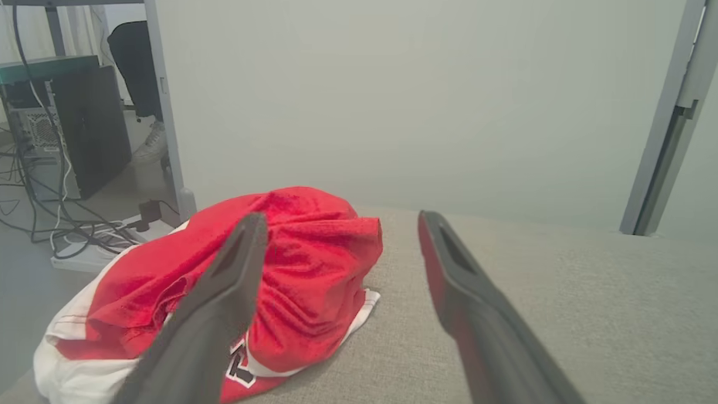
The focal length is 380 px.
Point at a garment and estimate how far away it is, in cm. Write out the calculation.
Location: (130, 50)
Edge pixels: (126, 22), (142, 117)
Size in the image = sqrt((142 - 126)^2 + (117 - 22)^2) = 96 px
Real size: about 31.7 cm
Distance = focal length * real size / size in the image = 380 * 31.7 / 96 = 125.5 cm
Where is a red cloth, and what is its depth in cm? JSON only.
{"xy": [326, 242], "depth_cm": 28.3}
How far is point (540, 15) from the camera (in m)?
0.624
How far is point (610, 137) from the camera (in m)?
0.675
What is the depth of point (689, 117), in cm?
63.9
